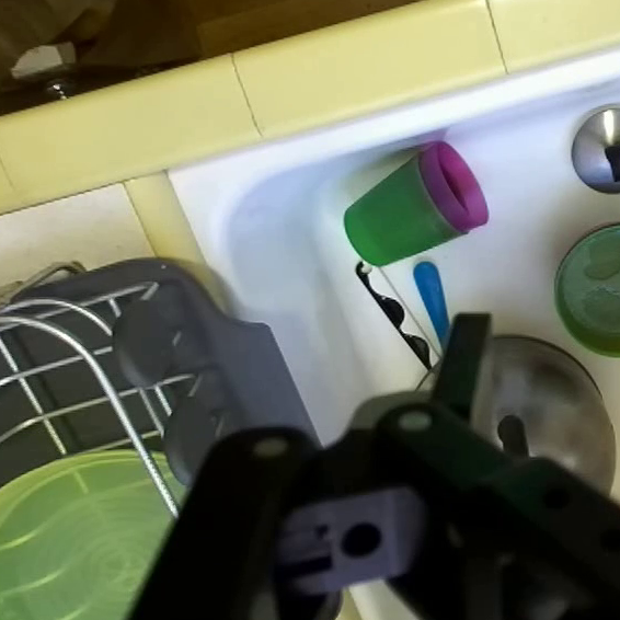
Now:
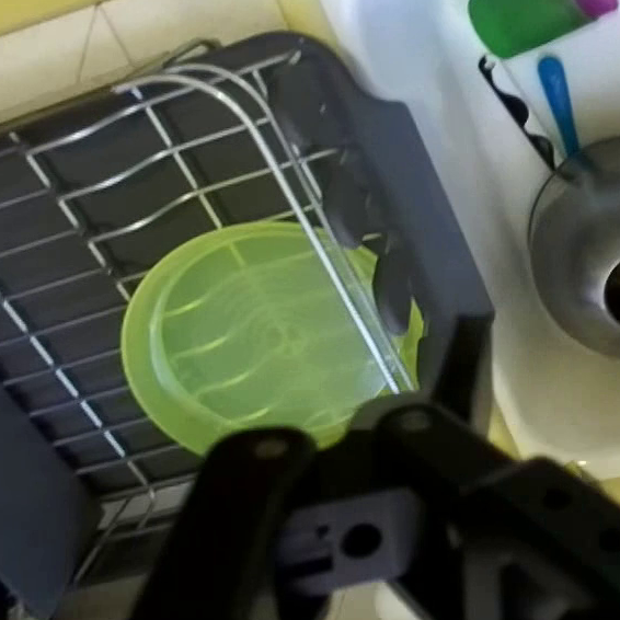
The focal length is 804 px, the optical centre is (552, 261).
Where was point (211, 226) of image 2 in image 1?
[55, 451]
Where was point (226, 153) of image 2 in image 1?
[76, 378]
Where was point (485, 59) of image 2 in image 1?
[362, 265]
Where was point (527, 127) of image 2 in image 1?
[403, 328]
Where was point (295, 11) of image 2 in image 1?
[161, 235]
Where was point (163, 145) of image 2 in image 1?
[9, 370]
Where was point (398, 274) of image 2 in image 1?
hidden
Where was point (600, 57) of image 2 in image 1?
[474, 263]
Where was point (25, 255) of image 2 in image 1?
out of view
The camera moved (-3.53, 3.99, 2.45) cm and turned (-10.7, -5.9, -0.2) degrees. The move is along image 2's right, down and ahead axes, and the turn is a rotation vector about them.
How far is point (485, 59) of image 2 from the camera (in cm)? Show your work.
Same point in image 1: (362, 265)
Lens distortion: small
Without the rotation = (362, 265) rotated by (10.7, 5.9, 0.2) degrees = (446, 114)
Shift in y = 114 − 59 = 55 px
Pixels from centre = 114 − 261 = -147 px
Depth = (focal length × move down − pixels from centre × move ahead) ÷ shift = (804 × 3.99 − (-147) × 2.45) ÷ 55 = (3207.96 − (-360.15)) ÷ 55 = 3568.11 ÷ 55 = 64.9 cm
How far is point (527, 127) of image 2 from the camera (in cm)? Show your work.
Same point in image 1: (403, 328)
Lens distortion: small
Without the rotation = (403, 328) rotated by (10.7, 5.9, 0.2) degrees = (487, 177)
Shift in y = 177 − 127 = 50 px
Pixels from centre = 177 − 261 = -84 px
Depth = (focal length × move down − pixels from centre × move ahead) ÷ shift = (804 × 3.99 − (-84) × 2.45) ÷ 50 = (3207.96 − (-205.8)) ÷ 50 = 3413.76 ÷ 50 = 68.3 cm
